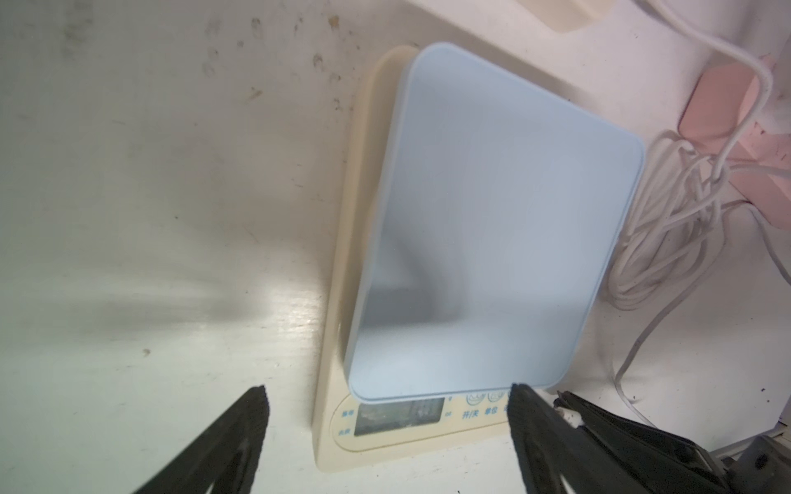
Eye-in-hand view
To point right at the pink power strip, I need to shift 0.20 metres right and 0.07 metres up.
